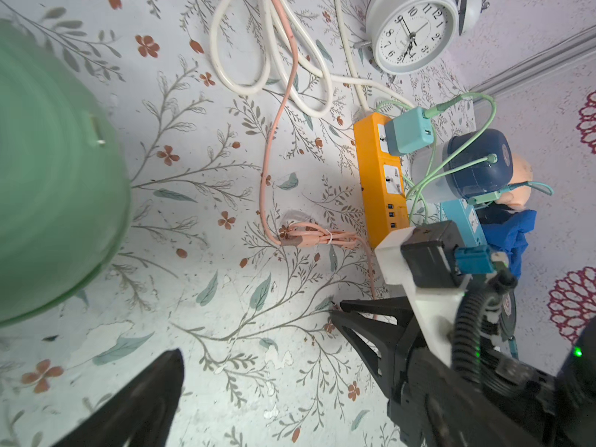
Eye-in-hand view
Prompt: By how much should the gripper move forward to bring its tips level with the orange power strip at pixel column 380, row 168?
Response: Approximately 23.2 cm.

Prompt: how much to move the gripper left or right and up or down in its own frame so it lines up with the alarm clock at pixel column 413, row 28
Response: The gripper should go 14.0 cm right and 14.9 cm up.

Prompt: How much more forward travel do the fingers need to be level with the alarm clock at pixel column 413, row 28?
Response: 31.9 cm along the approach axis.

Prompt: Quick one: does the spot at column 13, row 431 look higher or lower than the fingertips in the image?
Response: In the image, the spot at column 13, row 431 appears lower than the fingertips.

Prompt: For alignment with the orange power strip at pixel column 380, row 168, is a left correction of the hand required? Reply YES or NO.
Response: NO

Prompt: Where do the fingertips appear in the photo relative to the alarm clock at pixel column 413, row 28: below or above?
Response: In the photo, the fingertips are below the alarm clock at pixel column 413, row 28.

